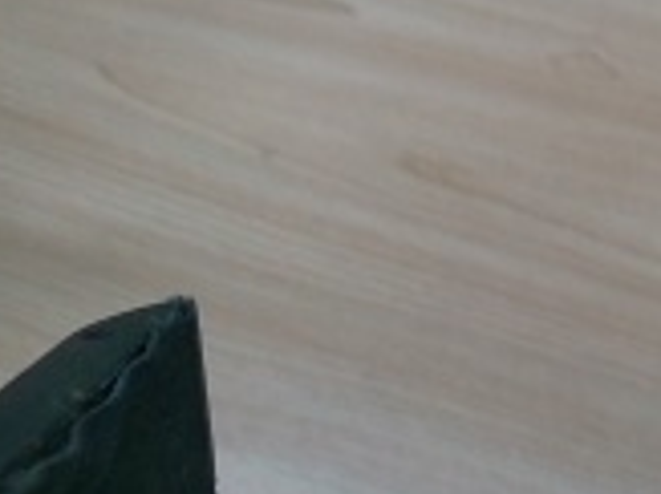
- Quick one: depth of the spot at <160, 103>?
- roughly 263 mm
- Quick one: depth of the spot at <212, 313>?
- roughly 219 mm
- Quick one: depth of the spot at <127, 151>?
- roughly 252 mm
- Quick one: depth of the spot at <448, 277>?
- roughly 221 mm
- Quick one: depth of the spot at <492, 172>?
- roughly 241 mm
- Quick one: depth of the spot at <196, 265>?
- roughly 228 mm
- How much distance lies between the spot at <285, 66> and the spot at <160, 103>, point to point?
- roughly 37 mm
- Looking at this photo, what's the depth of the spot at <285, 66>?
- roughly 270 mm
